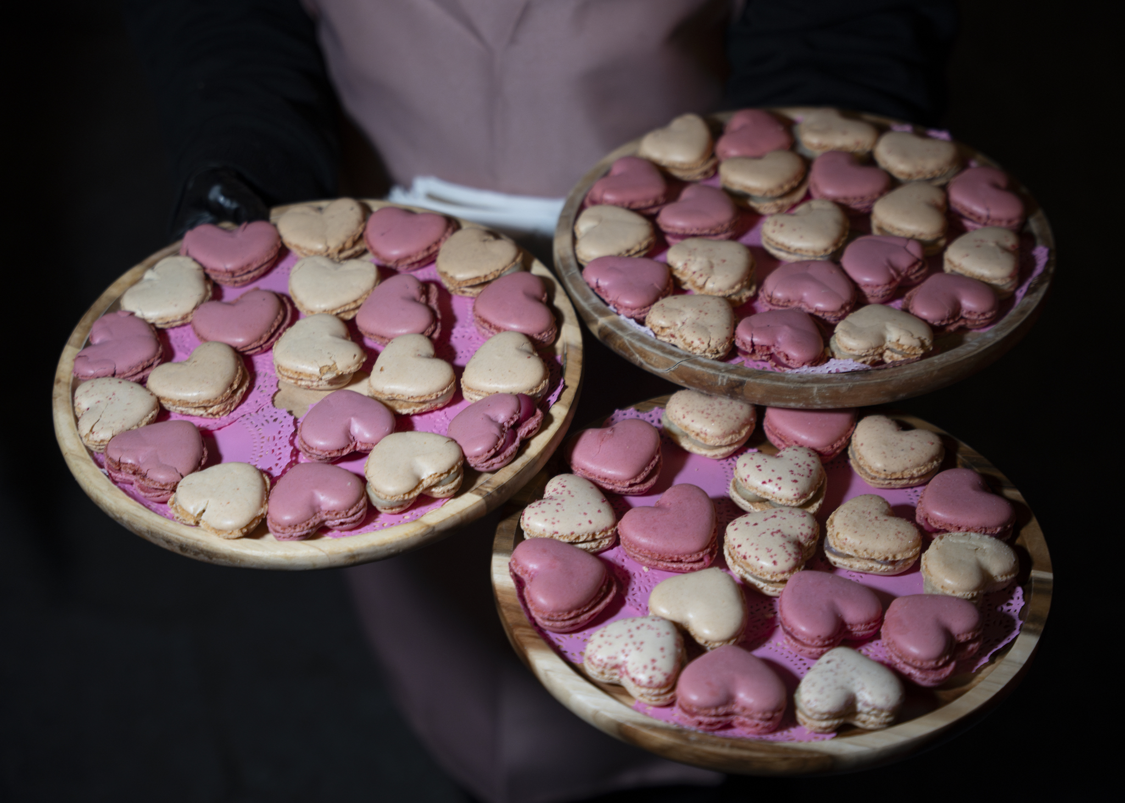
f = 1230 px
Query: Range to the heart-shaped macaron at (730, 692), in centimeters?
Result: Approx. 51.1 centimeters
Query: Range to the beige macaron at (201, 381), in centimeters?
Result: Approx. 59.8 centimeters
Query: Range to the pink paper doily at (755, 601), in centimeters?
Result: Approx. 56.5 centimeters
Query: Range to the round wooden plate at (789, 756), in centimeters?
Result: Approx. 49.8 centimeters
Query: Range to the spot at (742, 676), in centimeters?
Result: Approx. 51.5 centimeters
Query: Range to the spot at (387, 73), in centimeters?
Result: Approx. 76.3 centimeters
